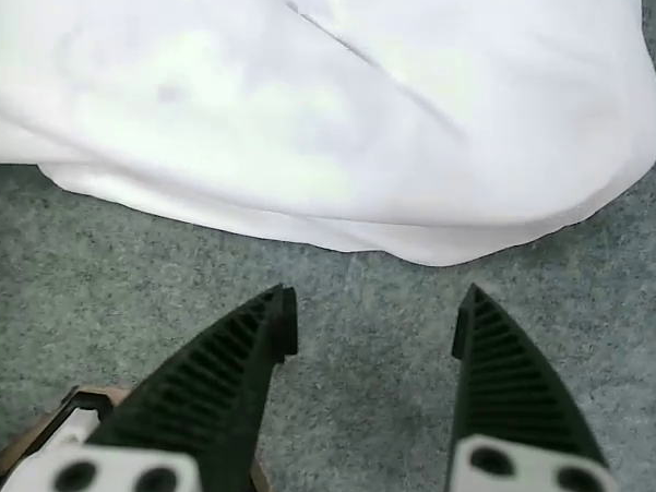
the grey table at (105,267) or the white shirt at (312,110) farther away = The grey table.
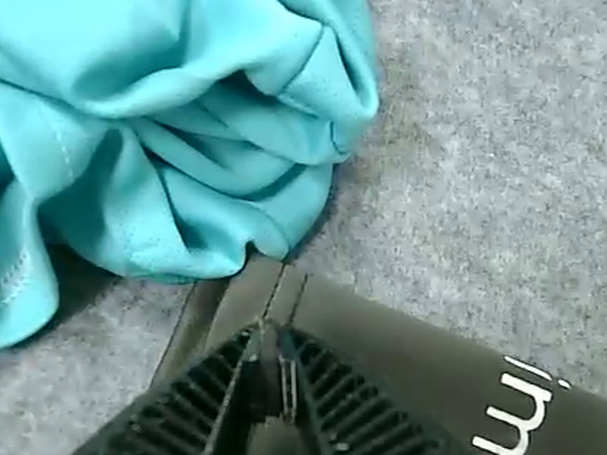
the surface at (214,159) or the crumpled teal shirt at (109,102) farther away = The surface at (214,159).
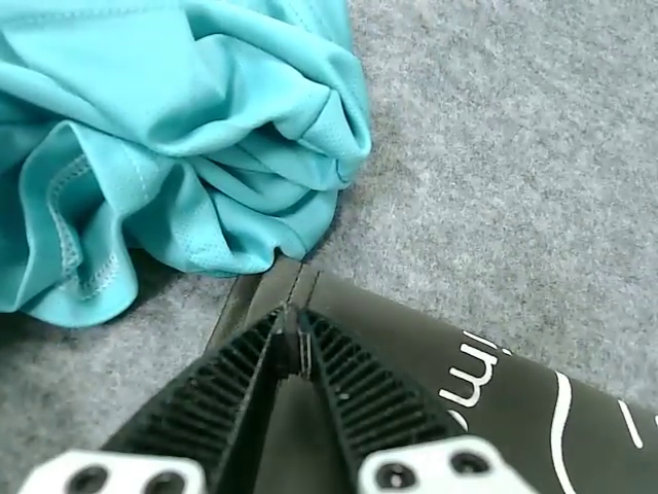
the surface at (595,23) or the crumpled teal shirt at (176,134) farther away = The surface at (595,23).
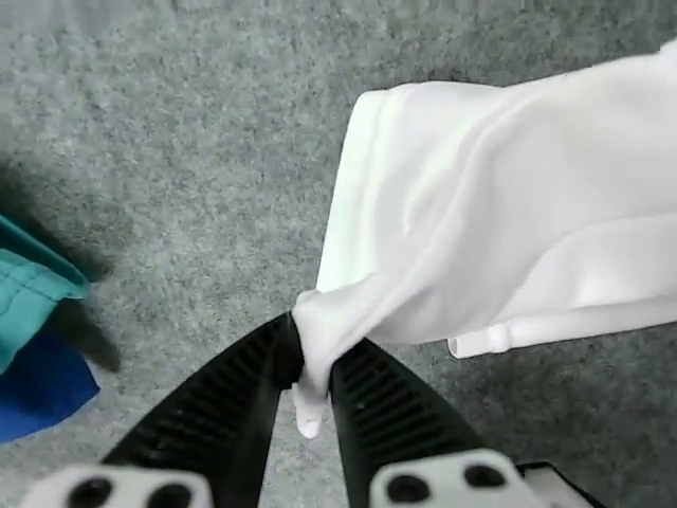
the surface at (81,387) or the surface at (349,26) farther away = The surface at (81,387).
